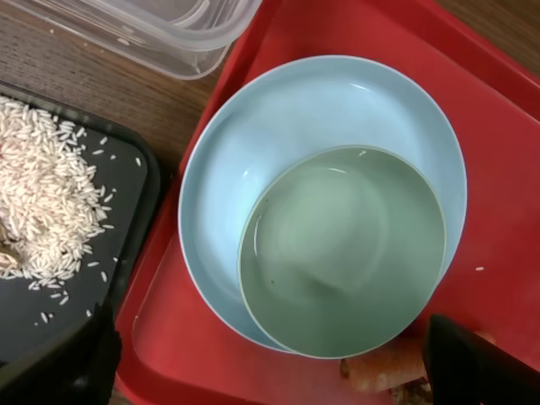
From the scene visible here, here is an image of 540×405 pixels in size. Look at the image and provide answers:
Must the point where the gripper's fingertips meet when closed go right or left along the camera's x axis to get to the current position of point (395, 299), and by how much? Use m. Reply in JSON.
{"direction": "right", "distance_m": 0.078}

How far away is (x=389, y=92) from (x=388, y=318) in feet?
0.457

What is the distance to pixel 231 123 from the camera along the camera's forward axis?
211mm

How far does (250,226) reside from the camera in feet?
0.657

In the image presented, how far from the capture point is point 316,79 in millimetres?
216

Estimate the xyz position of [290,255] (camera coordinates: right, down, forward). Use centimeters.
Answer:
(1.3, 3.5, 23.7)

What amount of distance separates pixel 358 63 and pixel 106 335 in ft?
0.623

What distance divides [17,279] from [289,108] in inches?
7.35

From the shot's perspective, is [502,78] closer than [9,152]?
No

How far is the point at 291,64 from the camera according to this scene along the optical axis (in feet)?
0.654

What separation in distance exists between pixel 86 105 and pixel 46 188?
50 mm

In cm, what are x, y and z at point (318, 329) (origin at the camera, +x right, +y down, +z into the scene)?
(3.0, 7.8, 22.4)

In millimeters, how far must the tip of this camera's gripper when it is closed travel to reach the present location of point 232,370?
176

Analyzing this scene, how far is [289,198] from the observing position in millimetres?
229

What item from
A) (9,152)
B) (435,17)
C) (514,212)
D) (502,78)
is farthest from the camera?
(514,212)

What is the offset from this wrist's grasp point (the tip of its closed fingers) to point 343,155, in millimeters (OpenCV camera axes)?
(43, -61, 117)

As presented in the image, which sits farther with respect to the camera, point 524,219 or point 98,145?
point 524,219

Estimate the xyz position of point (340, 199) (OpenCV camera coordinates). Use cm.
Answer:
(4.6, -0.2, 23.7)

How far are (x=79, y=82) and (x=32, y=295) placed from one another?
4.93 inches

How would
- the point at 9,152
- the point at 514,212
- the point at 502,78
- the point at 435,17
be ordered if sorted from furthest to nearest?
1. the point at 514,212
2. the point at 502,78
3. the point at 435,17
4. the point at 9,152

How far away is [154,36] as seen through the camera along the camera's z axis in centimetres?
19.8

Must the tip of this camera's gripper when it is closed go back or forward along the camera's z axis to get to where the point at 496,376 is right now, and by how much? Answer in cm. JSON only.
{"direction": "back", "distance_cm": 3.1}

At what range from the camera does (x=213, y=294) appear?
21.6 cm

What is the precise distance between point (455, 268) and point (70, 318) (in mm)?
266

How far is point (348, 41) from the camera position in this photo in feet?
0.735

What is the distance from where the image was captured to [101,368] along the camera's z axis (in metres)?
0.087

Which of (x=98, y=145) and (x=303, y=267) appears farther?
(x=303, y=267)
